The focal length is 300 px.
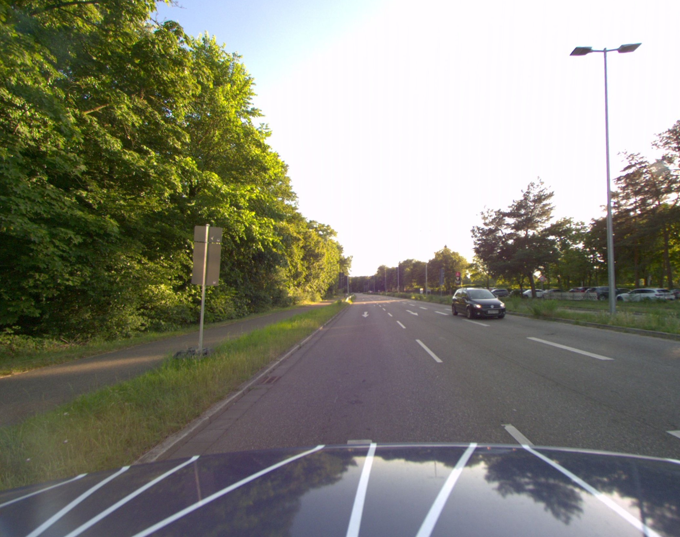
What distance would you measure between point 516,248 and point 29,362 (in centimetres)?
4679

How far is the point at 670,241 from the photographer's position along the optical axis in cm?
3654

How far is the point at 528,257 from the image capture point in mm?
32171

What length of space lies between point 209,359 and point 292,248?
915 inches

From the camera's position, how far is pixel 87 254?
934 cm

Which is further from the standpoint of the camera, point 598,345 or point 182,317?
point 182,317

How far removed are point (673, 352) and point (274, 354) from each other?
31.2 feet

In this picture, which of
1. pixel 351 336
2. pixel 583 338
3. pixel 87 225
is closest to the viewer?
pixel 583 338

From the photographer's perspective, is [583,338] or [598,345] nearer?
[598,345]

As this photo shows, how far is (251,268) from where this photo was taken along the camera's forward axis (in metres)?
21.8

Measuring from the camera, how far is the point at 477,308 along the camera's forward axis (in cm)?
1386

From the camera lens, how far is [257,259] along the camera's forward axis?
17901mm

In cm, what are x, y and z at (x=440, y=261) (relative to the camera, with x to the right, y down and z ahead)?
(2718, -187, 7675)

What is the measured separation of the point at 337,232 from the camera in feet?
222

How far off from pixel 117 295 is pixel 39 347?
81.5 inches

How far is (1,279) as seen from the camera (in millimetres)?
8339

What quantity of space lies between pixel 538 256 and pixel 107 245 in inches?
1459

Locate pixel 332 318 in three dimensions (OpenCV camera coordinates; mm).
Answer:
(-350, 3025, 17670)

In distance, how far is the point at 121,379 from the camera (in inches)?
237

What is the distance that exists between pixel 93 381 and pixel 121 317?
454 centimetres

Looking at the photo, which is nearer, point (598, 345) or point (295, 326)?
point (598, 345)

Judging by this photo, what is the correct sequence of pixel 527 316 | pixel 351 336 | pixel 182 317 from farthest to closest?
1. pixel 527 316
2. pixel 182 317
3. pixel 351 336

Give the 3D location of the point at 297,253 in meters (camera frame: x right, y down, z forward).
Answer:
(-3.87, -1.33, 29.65)
